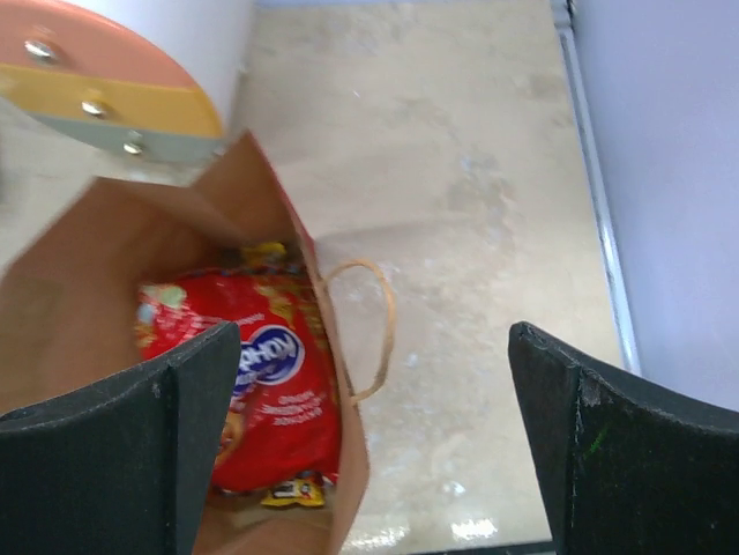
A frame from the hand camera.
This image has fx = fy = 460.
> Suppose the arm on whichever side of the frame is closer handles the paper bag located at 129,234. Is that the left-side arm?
Yes
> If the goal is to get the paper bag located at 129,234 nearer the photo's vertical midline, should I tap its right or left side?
Left
